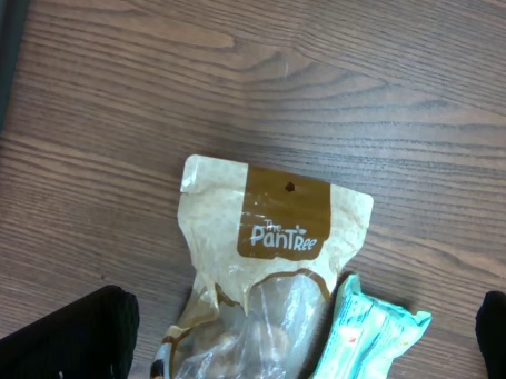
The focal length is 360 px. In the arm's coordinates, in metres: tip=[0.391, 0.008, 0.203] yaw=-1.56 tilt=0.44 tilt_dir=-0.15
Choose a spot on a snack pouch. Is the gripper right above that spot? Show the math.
Snack pouch: at (274, 223)
Where the gripper would land: (285, 223)
Error right in the picture ≈ -0.008 m
Error up in the picture ≈ 0.000 m
Picture right, in the arm's axes = (cos(yaw), sin(yaw)) = (cos(-1.56), sin(-1.56)) = (0.011, -1.000)
Picture up, in the arm's axes = (-sin(yaw), cos(yaw)) = (1.000, 0.011)
Move = error right × picture right + error up × picture up = -0.008 × (0.011, -1.000) + 0.000 × (1.000, 0.011) = (0.000, 0.008) m
Goal = tip + move = (0.391, 0.008) + (0.000, 0.008) = (0.391, 0.016) m
Length of the move = √(0.000² + 0.008²) = 0.008 m
Lined up (within 0.02 m)? 0.008 < 0.02, so yes
